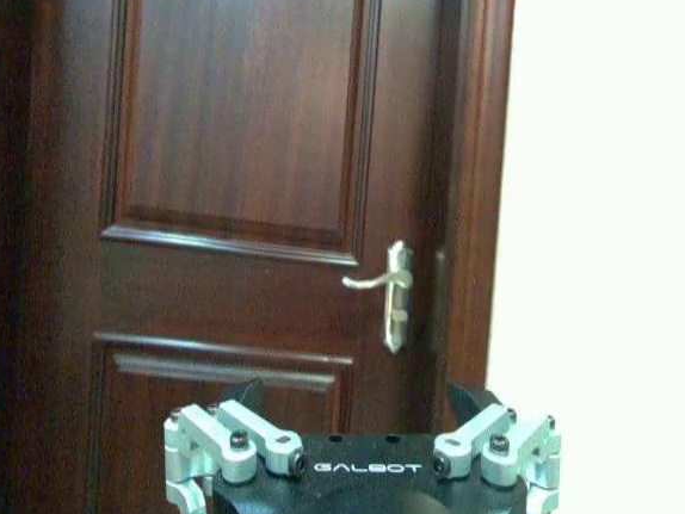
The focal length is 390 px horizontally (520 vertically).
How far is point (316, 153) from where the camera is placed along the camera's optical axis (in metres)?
0.673

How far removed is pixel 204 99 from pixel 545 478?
649 mm

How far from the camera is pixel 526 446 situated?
133 millimetres

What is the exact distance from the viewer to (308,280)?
0.673 metres

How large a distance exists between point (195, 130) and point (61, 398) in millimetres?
409

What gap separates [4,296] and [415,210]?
2.192ft

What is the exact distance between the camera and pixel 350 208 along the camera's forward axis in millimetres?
680

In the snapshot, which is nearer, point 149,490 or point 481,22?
point 481,22

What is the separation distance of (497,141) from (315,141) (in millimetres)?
294

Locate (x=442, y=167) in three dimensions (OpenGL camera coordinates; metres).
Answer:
(0.167, 0.112, -0.642)

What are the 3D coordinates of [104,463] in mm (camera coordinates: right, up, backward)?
(-408, -266, -651)

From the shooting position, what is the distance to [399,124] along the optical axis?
0.685 metres

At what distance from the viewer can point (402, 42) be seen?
68.1 centimetres

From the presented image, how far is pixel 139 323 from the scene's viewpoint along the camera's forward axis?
0.646 m

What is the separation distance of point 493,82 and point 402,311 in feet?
1.013

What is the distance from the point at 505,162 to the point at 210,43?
0.507 meters

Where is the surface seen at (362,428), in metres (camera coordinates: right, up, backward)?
(0.037, -0.230, -0.688)

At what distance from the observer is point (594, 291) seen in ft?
2.001

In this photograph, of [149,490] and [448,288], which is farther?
[149,490]

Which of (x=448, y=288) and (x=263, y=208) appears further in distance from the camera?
(x=263, y=208)

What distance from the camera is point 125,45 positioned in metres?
0.636
